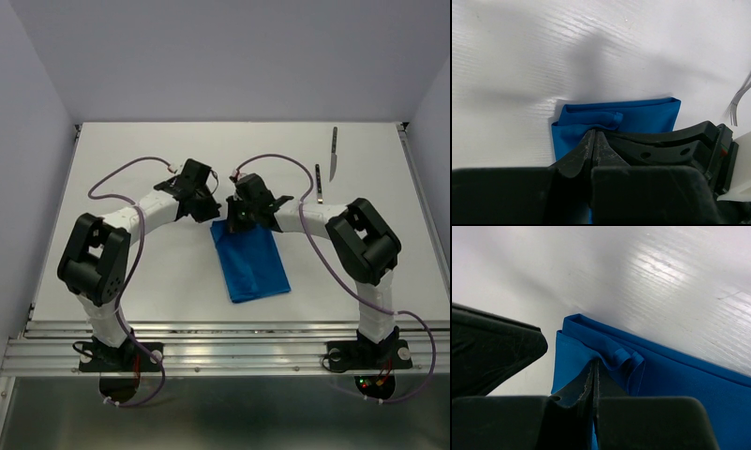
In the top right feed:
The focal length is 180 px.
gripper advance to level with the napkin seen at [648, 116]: 69mm
